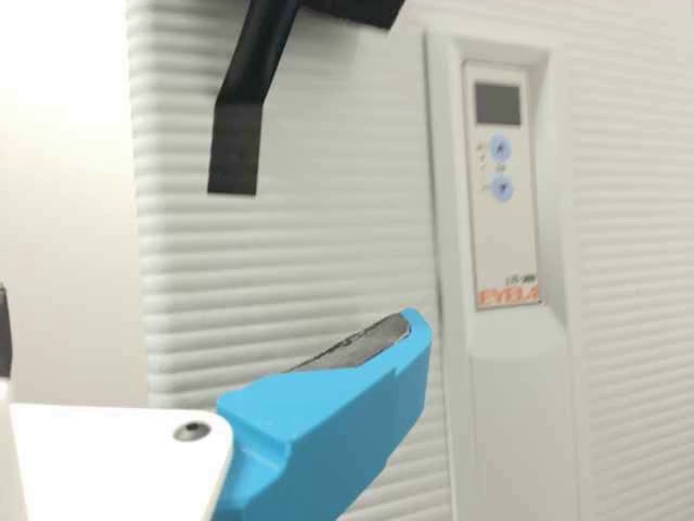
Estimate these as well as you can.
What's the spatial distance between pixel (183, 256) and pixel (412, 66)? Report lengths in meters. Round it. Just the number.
0.10

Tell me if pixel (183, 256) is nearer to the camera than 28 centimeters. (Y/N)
Y

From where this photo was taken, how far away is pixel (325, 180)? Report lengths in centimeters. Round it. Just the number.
15

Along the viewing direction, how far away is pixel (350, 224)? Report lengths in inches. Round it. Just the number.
6

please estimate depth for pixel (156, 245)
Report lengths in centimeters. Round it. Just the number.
13

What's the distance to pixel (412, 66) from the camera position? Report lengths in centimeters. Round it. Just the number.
16

